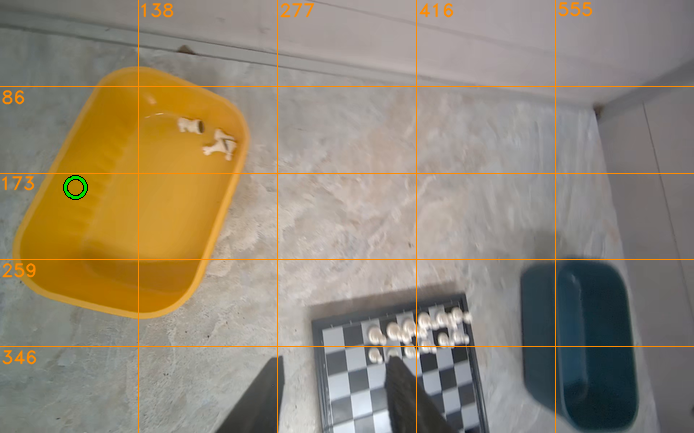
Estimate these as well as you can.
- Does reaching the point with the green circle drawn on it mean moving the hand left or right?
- Left
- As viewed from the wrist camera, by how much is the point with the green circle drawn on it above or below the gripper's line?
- 1.0 cm up
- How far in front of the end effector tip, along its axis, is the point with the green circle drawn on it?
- ~19.9 cm
